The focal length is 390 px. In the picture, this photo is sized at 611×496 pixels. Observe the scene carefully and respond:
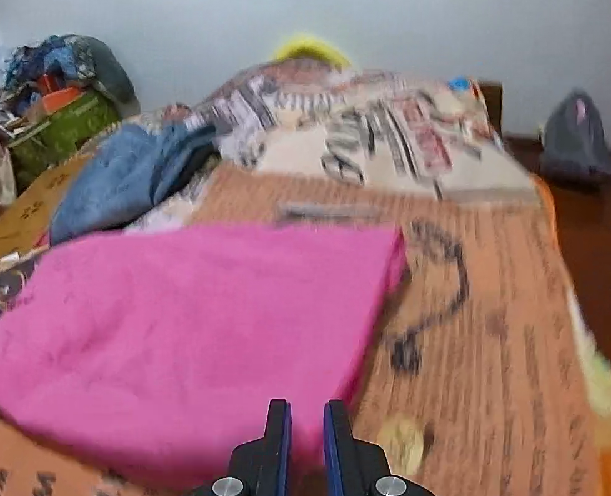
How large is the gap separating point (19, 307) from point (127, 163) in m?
0.376

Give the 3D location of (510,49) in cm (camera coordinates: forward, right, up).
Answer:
(134.0, 86.3, 90.1)

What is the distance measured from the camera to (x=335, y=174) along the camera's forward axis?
48.2 cm

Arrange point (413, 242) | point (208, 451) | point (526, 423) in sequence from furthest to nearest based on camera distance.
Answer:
1. point (413, 242)
2. point (526, 423)
3. point (208, 451)

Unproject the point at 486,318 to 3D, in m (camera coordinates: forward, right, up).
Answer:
(0.298, 0.154, -0.055)

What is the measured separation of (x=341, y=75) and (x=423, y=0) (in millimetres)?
893

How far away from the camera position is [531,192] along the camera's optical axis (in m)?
0.446

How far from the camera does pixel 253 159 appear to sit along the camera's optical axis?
1.700 feet

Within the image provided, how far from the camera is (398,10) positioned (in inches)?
53.51

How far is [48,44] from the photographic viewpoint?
138.4cm

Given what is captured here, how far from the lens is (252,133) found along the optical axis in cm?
73.7

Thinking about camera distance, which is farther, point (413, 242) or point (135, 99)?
point (135, 99)

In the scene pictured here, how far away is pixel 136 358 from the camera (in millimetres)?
217

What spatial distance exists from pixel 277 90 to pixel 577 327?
29.15 inches

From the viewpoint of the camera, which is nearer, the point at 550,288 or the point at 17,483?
the point at 17,483

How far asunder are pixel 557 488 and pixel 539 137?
182.1 cm

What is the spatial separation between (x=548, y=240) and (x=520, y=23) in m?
1.450

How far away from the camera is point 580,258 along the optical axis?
1037 millimetres

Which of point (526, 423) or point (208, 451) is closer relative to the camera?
point (208, 451)

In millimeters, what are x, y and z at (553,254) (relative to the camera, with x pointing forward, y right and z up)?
(356, 267, 5)

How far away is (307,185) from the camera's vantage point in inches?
18.63

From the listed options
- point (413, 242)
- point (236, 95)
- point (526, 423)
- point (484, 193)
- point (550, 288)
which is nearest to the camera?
point (526, 423)

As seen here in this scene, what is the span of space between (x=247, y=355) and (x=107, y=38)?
2.014 m
